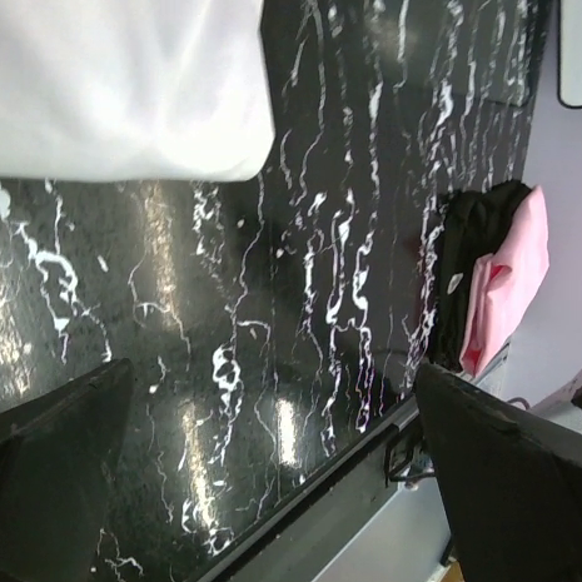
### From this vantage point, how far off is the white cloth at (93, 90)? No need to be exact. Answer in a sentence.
Looking through the camera, the white cloth at (93, 90) is about 190 millimetres away.

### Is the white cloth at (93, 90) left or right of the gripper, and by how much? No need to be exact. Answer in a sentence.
Seen from the wrist camera, the white cloth at (93, 90) is offset from the fingertips by 73 millimetres to the left.

